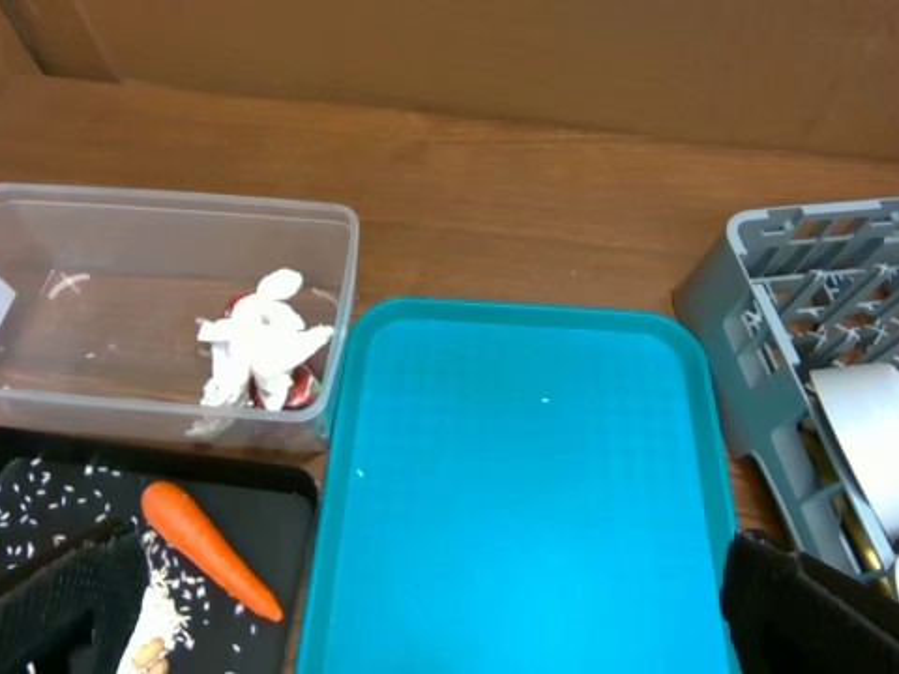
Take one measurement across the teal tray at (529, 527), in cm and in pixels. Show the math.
Actual size ≈ 30.3 cm
Opposite edges: (326, 486), (727, 486)
Apparent size = 727 − 326 = 401 px
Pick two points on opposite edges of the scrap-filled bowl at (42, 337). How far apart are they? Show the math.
Actual size ≈ 19.7 cm
Opposite edges: (103, 434), (123, 189)
Apparent size = √((123 − 103)² + (434 − 189)²) = 246 px
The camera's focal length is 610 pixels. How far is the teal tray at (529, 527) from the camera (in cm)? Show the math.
Depth = focal length × actual size / apparent size = 610 × 30.3 / 401 = 46.1 cm
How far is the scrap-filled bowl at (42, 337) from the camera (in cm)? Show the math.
Depth = focal length × actual size / apparent size = 610 × 19.7 / 246 = 48.8 cm
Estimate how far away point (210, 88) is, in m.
0.711
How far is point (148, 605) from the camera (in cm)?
42.1
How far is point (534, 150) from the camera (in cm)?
65.8
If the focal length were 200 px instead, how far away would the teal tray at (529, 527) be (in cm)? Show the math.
Depth = focal length × actual size / apparent size = 200 × 30.3 / 401 = 15.1 cm
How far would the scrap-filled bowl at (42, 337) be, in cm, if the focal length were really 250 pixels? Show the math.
Depth = focal length × actual size / apparent size = 250 × 19.7 / 246 = 20.0 cm
